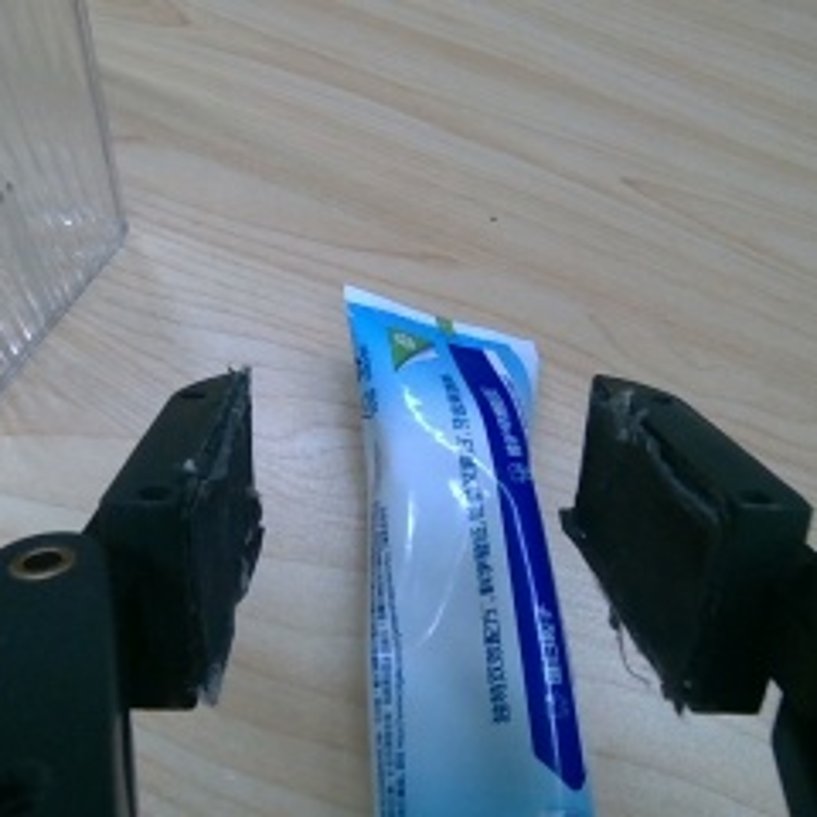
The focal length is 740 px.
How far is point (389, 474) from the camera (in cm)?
16.6
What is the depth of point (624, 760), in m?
0.166
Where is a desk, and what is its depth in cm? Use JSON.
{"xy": [696, 188], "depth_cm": 25.4}
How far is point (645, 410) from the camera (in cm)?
9.3
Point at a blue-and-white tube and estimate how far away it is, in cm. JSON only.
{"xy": [471, 563], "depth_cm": 15.4}
